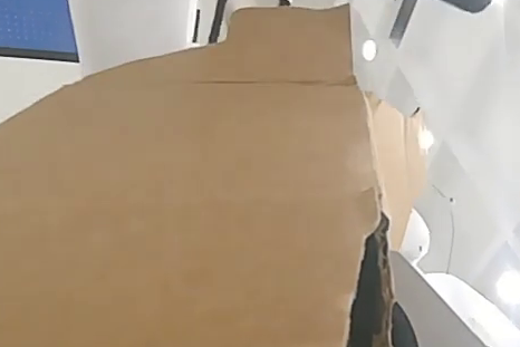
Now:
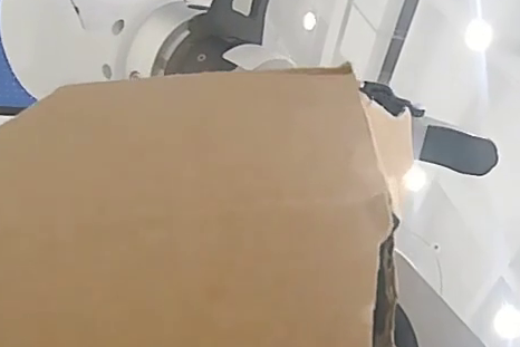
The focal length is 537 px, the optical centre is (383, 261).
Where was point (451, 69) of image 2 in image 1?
[466, 25]
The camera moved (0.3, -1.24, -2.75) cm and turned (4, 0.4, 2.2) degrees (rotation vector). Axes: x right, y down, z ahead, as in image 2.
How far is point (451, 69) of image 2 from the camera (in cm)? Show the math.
Same point in image 1: (466, 25)
Lens distortion: small
With the camera's turn undone = (466, 25) rotated by (-4, -0.4, -2.2) degrees = (452, 66)
Parallax in y = 66 - 69 = -3 px, too small to triangulate
Depth ≈ 535.0 cm
